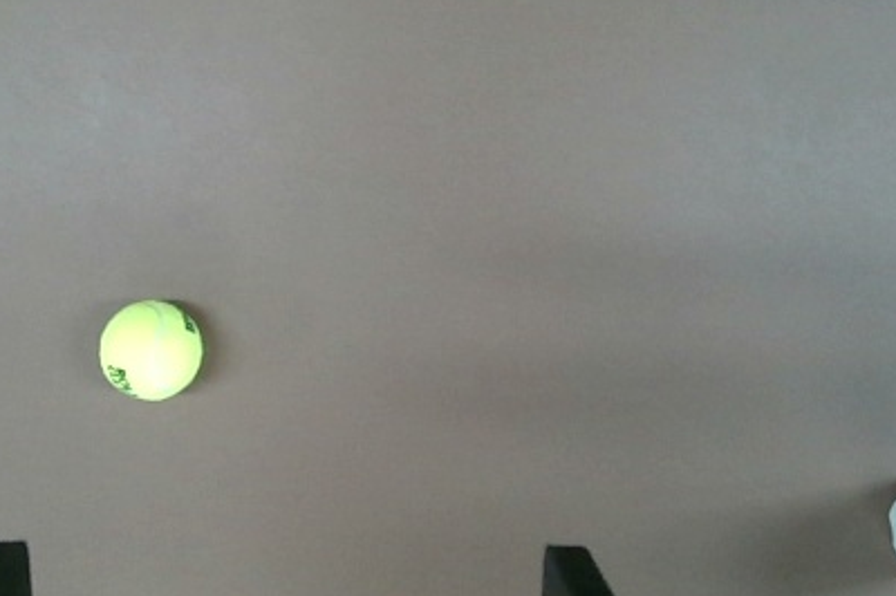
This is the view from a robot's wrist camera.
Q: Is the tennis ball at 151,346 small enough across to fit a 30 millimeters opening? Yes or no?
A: no
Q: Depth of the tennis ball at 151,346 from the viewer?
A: around 577 millimeters
